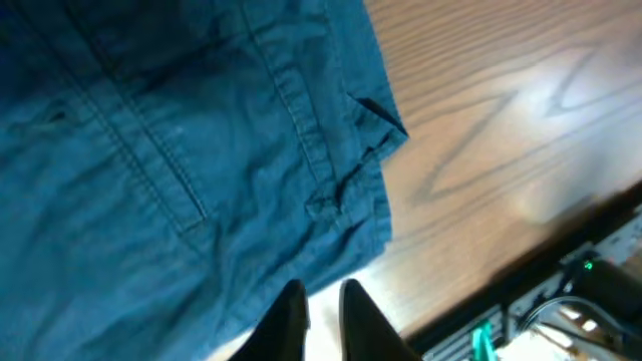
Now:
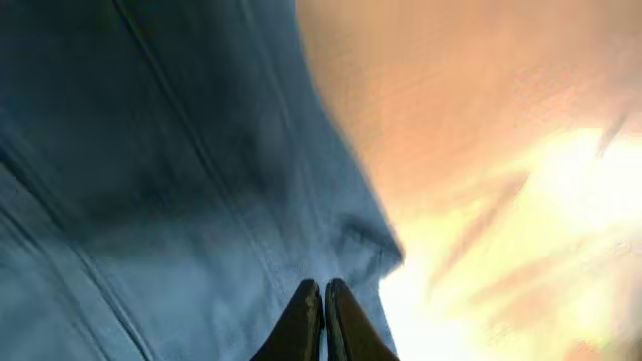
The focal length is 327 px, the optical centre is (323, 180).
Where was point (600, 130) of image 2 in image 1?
[576, 59]
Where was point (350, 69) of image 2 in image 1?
out of view
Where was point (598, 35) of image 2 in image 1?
out of view
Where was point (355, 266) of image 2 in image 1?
[383, 157]
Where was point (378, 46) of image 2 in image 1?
out of view
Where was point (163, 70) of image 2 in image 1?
out of view
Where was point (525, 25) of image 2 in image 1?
out of view
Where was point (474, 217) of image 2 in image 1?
[472, 124]
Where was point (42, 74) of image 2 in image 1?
out of view
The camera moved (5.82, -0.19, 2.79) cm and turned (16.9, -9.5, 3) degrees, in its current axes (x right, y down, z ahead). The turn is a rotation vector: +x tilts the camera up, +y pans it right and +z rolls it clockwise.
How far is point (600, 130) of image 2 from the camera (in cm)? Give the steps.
In image 1: (576, 59)
Lens distortion: small
Without the rotation = (576, 59) rotated by (-16.9, 9.5, -3) degrees = (647, 135)
Disparity in x = 647 - 600 = 47 px
Pixels from centre = 647 - 323 = 324 px
Depth = (focal length * move right - pixels from centre * move ahead) / disparity = (327 * 5.82 - 324 * 2.79) / 47 = (1903.14 - 903.96) / 47 = 999.18 / 47 = 21.3 cm
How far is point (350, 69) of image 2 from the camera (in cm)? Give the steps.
In image 1: out of view, so can't triangulate
Estimated depth ~ 16.2 cm
